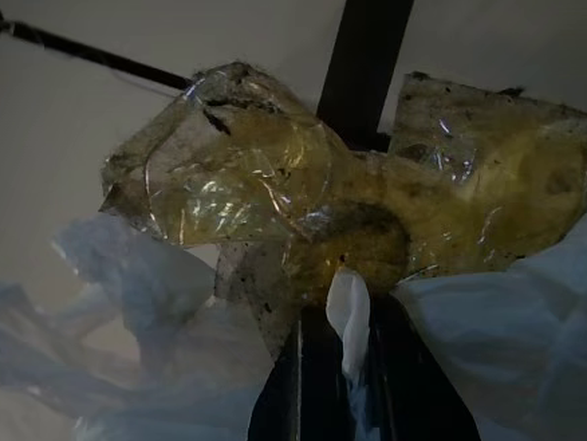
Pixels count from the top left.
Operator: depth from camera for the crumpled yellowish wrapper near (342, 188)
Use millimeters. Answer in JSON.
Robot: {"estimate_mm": 112}
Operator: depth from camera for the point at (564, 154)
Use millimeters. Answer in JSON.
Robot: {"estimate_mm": 124}
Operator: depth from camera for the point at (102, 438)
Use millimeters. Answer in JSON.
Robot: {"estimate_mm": 104}
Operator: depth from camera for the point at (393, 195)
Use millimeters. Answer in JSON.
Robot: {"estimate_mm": 115}
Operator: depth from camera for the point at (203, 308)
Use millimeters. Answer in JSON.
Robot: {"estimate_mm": 122}
